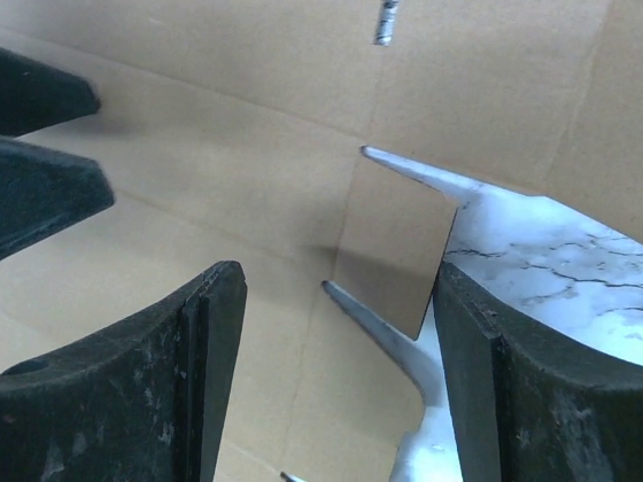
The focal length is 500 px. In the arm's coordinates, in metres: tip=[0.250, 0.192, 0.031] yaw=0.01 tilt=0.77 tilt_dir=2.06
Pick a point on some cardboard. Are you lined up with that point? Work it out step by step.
Cardboard: at (603, 74)
Spot straight below the gripper: (361, 256)
Error right in the picture ≈ 0.068 m
Error up in the picture ≈ 0.055 m
Picture right, in the arm's axes = (cos(yaw), sin(yaw)) = (cos(0.01), sin(0.01)) = (1.000, 0.010)
Picture up, in the arm's axes = (-sin(yaw), cos(yaw)) = (-0.010, 1.000)
Move = error right × picture right + error up × picture up = 0.068 × (1.000, 0.010) + 0.055 × (-0.010, 1.000) = (0.067, 0.056) m
Goal = tip + move = (0.250, 0.192) + (0.067, 0.056) = (0.317, 0.248) m
Distance to move = √(0.067² + 0.056²) = 0.087 m
Lined up (within 0.02 m)? 0.087 ≥ 0.02, so no
